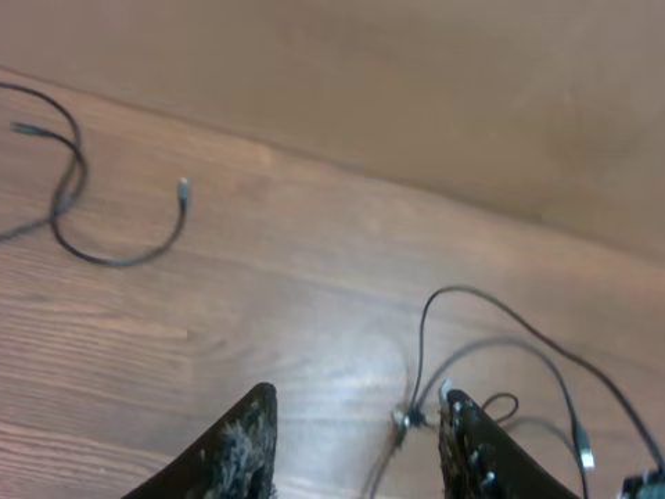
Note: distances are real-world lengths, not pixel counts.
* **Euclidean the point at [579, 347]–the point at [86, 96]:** 0.71 meters
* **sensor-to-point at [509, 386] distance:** 0.53 meters
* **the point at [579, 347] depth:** 0.56 meters
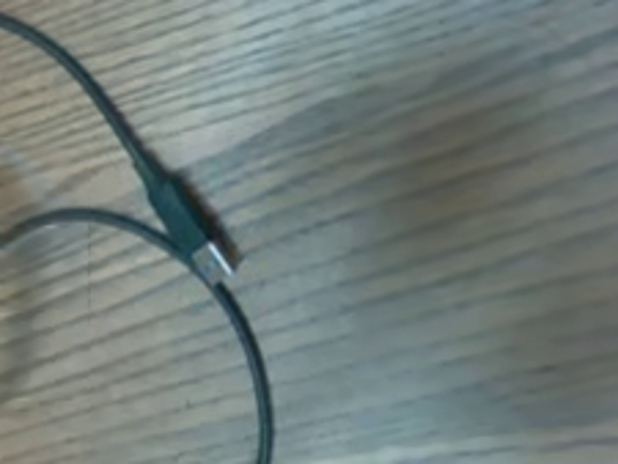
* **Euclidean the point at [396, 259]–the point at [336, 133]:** 0.05 meters
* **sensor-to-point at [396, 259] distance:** 0.30 meters
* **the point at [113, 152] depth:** 0.30 meters
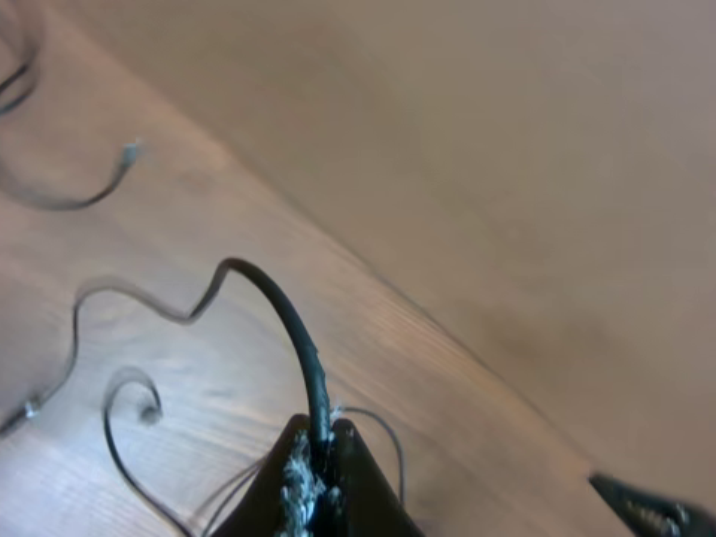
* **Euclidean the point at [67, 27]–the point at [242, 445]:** 0.50 meters
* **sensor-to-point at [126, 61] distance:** 0.55 meters
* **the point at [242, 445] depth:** 0.53 meters
